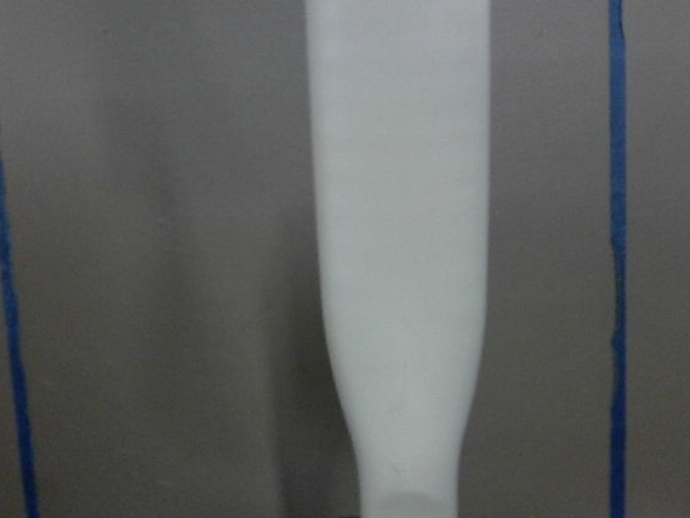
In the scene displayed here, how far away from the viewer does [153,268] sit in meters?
0.367

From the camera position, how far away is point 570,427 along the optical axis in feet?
1.196

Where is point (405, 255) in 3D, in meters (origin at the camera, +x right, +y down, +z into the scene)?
(0.013, -0.001, 0.115)

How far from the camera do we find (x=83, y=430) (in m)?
0.382

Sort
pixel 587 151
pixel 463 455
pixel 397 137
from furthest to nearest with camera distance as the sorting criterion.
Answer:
pixel 463 455
pixel 587 151
pixel 397 137

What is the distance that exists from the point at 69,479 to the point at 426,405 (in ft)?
1.169

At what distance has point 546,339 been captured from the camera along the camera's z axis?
14.14 inches

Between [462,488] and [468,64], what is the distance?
12.90 inches

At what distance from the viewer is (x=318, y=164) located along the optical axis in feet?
0.399

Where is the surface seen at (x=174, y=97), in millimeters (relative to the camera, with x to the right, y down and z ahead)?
(-107, -101, 353)

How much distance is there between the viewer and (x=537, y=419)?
36.5 cm

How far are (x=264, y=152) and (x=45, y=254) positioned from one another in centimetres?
15.9

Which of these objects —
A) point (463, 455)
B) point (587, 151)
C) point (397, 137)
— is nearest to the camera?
point (397, 137)

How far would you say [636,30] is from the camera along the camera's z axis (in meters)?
0.335

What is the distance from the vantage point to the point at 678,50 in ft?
1.097

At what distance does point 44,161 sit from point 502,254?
0.982 ft

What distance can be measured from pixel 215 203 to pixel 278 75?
8.9cm

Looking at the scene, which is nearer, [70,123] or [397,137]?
[397,137]

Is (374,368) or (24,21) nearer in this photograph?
(374,368)

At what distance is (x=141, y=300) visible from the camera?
0.370 m

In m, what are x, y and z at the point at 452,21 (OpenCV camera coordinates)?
(0.021, -0.047, 0.110)

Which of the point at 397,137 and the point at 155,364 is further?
the point at 155,364

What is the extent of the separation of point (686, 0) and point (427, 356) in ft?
1.097
